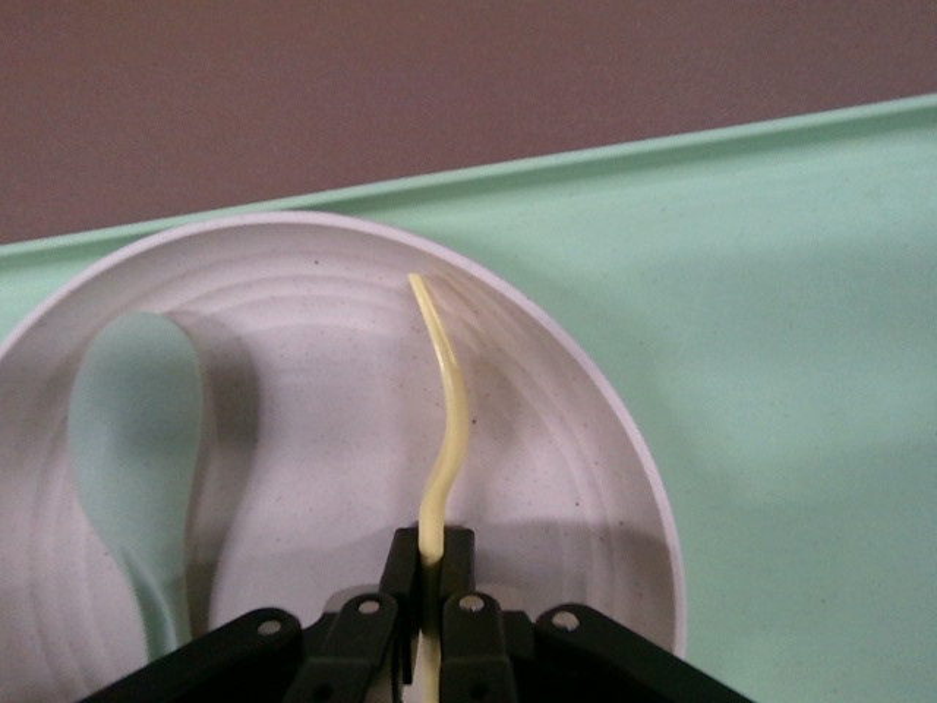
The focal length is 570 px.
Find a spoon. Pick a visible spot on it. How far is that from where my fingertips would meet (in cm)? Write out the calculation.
Where the fingertips would meet: pixel (434, 560), depth ≈ 16.4 cm
Spoon: pixel (135, 406), depth ≈ 14.3 cm
Forward = object depth − fingertip depth = 14.3 − 16.4 = -2.1 cm
Right of the fingertips ≈ -7.5 cm
Down from the fingertips ≈ -4.6 cm
Total distance = √(forward² + right² + down²) = √((-2.1)² + (-7.5)² + (-4.6)²) = 9.0 cm
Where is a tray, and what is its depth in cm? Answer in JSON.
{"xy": [743, 271], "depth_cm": 15.5}
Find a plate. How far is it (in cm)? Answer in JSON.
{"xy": [295, 303], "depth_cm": 15.7}
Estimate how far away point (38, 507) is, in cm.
15.4
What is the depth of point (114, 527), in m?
0.147
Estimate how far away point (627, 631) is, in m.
0.106
